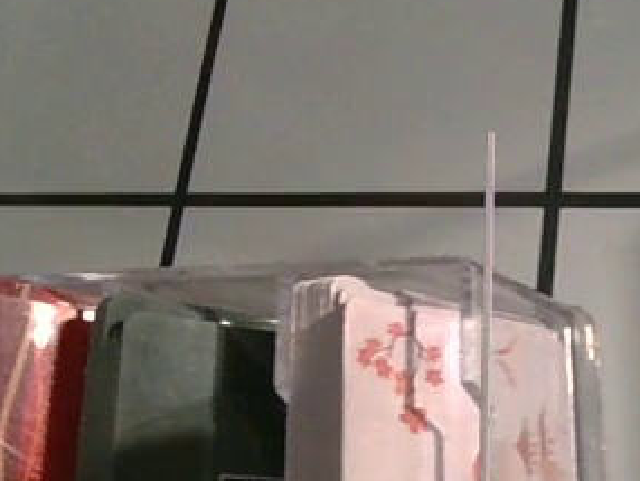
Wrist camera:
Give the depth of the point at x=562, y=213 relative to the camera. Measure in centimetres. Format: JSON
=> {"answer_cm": 20}
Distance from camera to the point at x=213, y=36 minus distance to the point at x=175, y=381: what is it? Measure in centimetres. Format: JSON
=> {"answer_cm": 10}
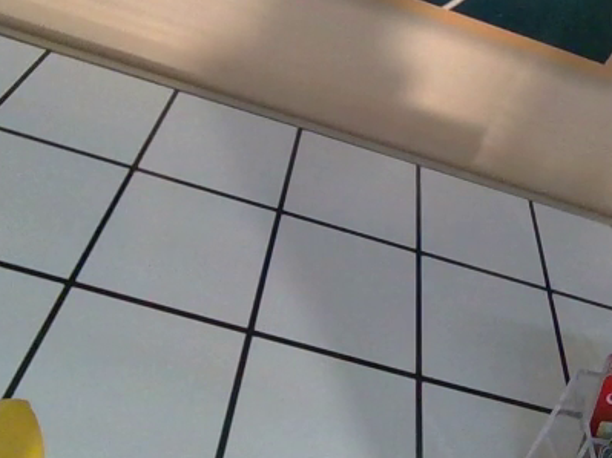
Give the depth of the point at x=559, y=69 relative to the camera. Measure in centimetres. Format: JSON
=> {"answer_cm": 46}
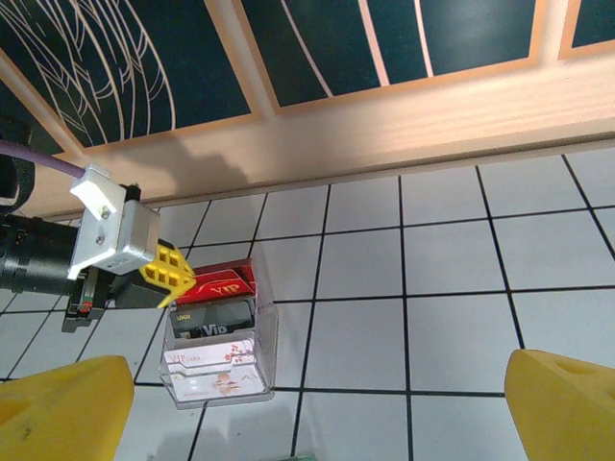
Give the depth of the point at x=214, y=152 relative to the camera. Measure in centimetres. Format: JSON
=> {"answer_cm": 59}
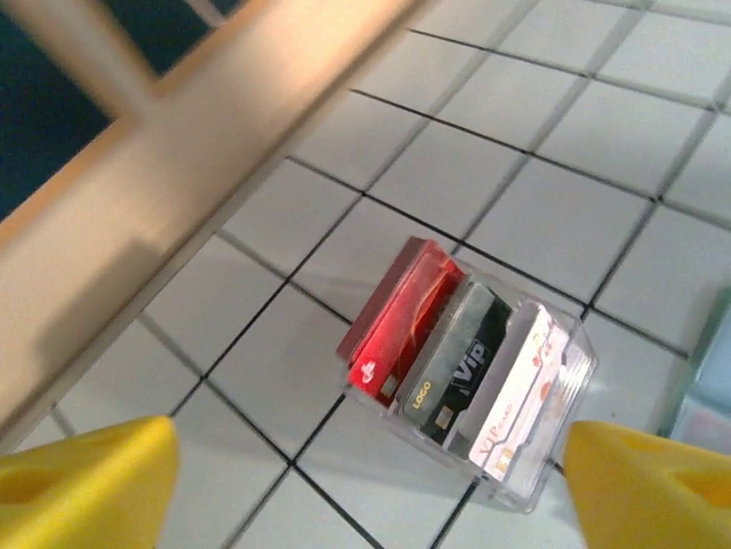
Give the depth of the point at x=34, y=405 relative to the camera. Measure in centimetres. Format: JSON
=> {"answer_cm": 38}
